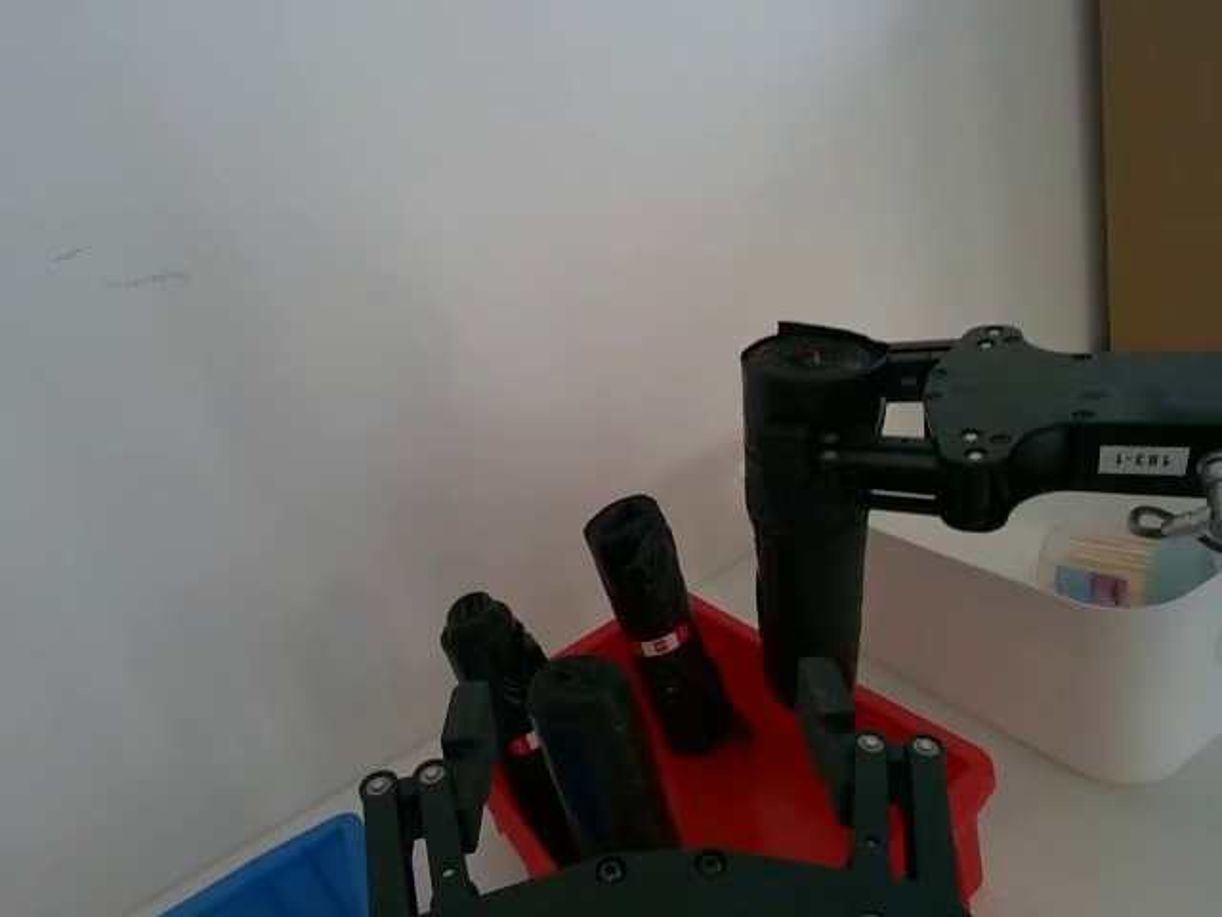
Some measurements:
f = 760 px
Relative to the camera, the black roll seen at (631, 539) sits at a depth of 39.3 cm.
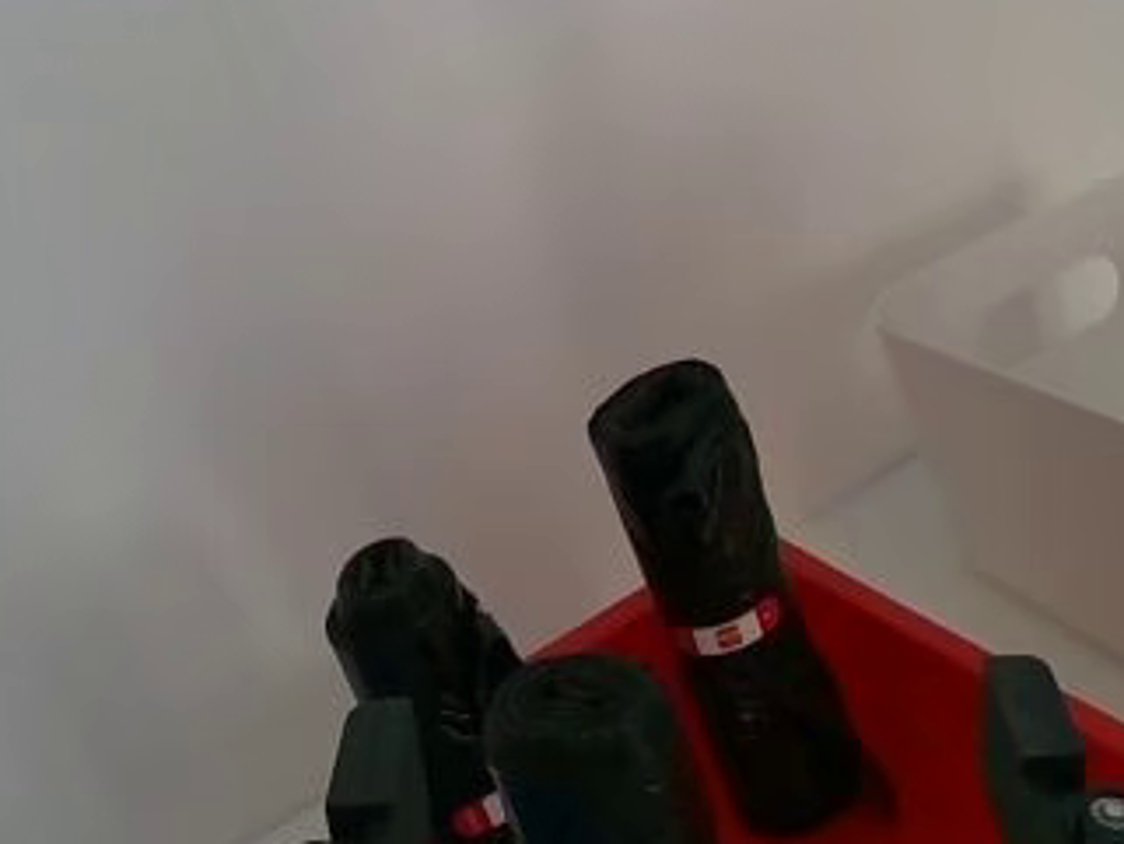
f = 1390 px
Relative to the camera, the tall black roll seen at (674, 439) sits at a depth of 39.3 cm.
